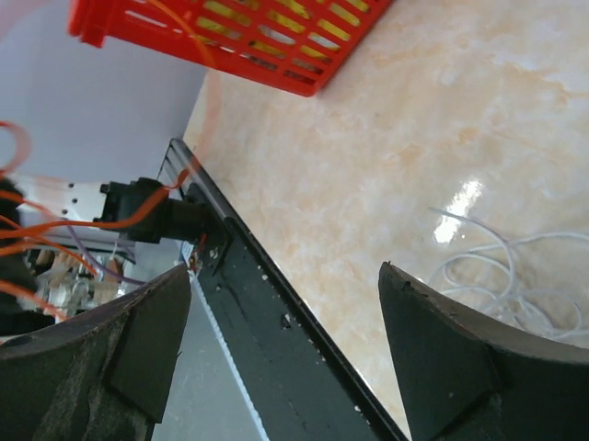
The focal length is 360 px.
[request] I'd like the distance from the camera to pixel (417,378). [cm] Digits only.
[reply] 10.7
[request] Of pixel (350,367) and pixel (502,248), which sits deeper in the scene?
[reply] pixel (350,367)
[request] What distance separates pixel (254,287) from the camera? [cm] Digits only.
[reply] 44.6
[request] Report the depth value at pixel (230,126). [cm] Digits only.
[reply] 58.4
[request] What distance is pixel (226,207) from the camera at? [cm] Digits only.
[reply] 54.8
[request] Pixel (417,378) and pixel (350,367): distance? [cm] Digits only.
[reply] 22.4
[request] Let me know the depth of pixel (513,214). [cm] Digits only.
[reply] 23.1
